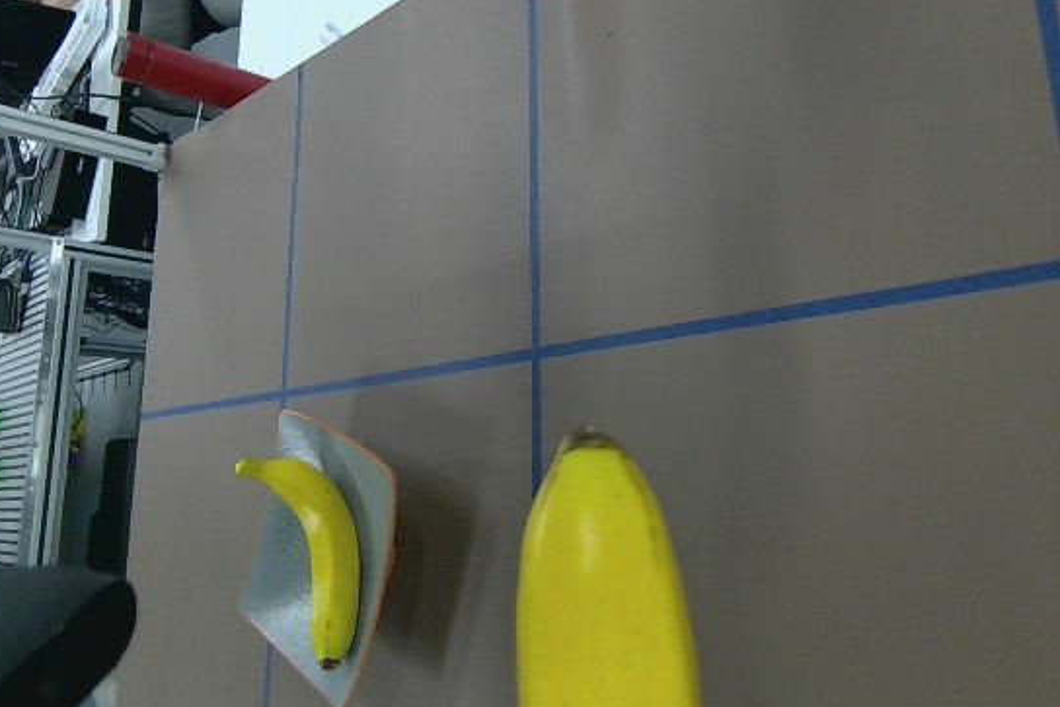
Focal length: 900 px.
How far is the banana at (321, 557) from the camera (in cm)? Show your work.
Real size ≈ 17.2 cm
Edge pixels: (279, 458), (354, 634)
Size in pixels = √((354 − 279)² + (634 − 458)²) = 191 px
Depth = focal length × real size / size in pixels = 900 × 17.2 / 191 = 81.0 cm
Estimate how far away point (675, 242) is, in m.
0.65
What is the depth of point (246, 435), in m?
1.06
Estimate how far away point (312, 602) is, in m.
0.82
